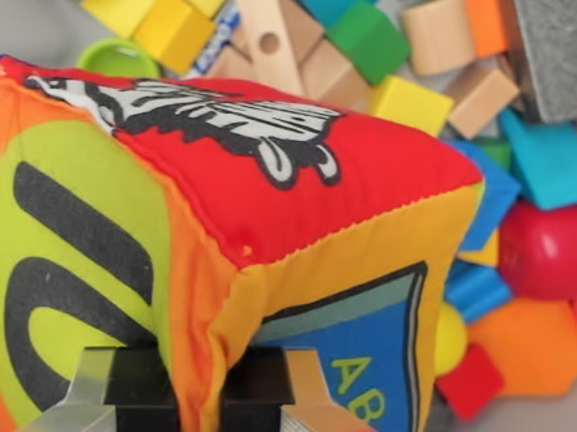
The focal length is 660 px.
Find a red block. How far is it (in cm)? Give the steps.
Position in the image: (474, 381)
Opposite edges: (449, 403), (491, 362)
Size in the image = √((491 - 449)² + (403 - 362)²) = 59 px
True size ≈ 4.7 cm
Depth = focal length × true size / size in the image = 660 × 4.7 / 59 = 52.6 cm
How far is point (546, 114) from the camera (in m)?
0.425
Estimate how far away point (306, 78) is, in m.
0.465
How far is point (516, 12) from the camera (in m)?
0.423
